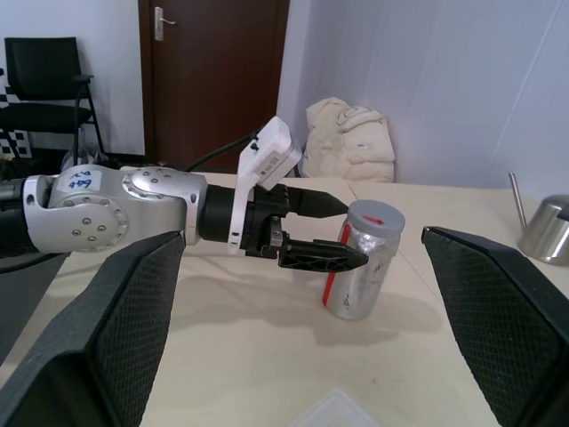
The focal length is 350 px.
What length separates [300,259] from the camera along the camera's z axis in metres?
0.283

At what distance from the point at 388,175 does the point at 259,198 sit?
970mm

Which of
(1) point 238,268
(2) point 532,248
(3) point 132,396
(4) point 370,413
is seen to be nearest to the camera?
(3) point 132,396

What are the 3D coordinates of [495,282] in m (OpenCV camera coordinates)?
(0.044, 0.015, 0.071)

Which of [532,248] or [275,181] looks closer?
[275,181]

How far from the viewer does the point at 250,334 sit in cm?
31.0

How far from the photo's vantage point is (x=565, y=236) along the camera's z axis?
0.487 meters

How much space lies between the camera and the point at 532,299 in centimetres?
6.3

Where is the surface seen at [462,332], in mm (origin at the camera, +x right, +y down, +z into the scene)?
(43, 29, 82)

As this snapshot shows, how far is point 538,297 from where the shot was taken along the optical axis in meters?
0.063

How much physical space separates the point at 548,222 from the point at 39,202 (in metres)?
0.613

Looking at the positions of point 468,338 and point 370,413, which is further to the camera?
point 370,413

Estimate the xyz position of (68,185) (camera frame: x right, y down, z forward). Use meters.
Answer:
(-0.149, -0.017, 0.247)

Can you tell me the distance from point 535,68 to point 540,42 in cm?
5.1

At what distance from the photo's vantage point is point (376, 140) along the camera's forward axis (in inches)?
45.33

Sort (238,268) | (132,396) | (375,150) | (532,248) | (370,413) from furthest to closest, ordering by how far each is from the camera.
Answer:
1. (375,150)
2. (532,248)
3. (238,268)
4. (370,413)
5. (132,396)

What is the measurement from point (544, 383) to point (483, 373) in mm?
17

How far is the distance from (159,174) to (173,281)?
19.7 cm

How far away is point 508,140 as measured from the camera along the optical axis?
31.24 inches

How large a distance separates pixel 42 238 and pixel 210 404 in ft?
0.553

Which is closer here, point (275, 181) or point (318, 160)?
point (275, 181)

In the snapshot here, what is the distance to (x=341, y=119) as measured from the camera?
4.173ft

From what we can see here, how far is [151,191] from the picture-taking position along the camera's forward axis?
0.263m
